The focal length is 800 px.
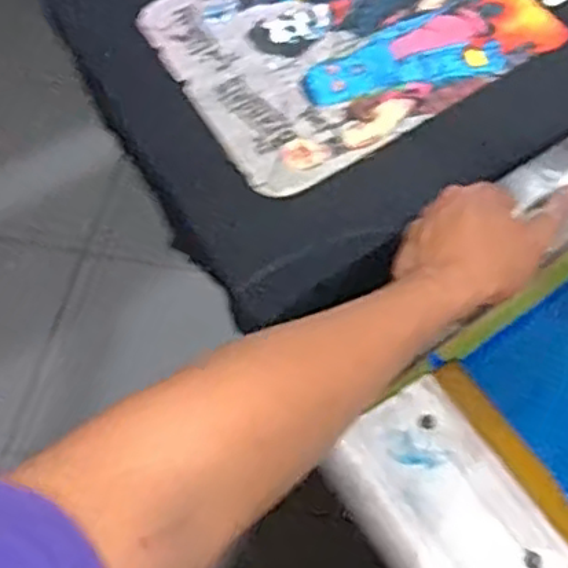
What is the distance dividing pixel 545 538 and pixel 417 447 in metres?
0.09

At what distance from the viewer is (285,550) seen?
4.672ft

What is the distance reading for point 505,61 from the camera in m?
0.67

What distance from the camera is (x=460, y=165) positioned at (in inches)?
25.99

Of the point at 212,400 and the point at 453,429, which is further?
the point at 453,429

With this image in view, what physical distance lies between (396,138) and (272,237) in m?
0.13

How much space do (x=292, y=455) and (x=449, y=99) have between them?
1.244ft

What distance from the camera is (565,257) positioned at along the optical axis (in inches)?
22.72

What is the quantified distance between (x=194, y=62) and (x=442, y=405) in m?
0.37

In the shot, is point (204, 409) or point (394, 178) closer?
point (204, 409)

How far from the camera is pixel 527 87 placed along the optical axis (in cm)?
66.8

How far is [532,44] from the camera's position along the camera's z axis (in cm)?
67.1

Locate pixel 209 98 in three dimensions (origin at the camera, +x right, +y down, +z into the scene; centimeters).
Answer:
(-6.4, -16.1, 68.0)

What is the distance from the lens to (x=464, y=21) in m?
0.69

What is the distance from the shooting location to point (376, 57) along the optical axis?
27.02 inches

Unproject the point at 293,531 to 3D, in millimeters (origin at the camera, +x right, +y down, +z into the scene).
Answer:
(20, 409, 1418)

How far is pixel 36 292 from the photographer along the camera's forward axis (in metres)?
1.93

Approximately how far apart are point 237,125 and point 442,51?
195 millimetres

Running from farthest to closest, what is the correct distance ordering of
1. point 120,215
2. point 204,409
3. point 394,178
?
point 120,215 → point 394,178 → point 204,409

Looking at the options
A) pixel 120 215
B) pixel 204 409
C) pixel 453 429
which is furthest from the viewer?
pixel 120 215

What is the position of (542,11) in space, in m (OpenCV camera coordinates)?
(0.236, -0.248, 0.687)

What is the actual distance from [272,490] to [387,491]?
0.12 m
